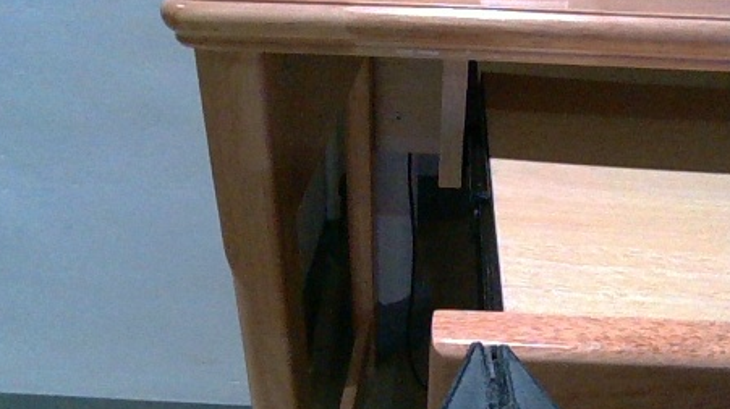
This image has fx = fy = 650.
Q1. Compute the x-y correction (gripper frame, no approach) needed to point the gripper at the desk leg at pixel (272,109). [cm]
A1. Left: 10 cm / down: 5 cm

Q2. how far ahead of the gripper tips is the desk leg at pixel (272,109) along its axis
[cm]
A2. 27 cm

